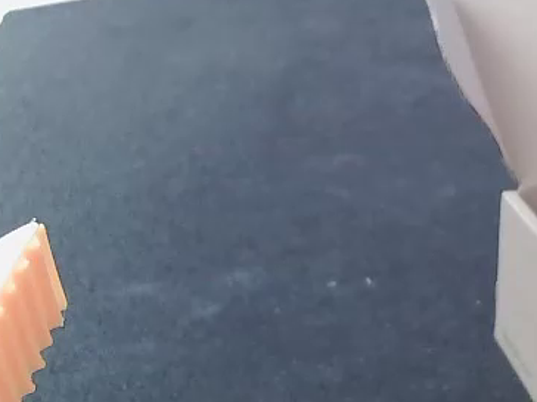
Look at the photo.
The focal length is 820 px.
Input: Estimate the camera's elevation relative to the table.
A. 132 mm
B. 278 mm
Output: B
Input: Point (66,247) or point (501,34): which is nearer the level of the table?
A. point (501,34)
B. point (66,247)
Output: B
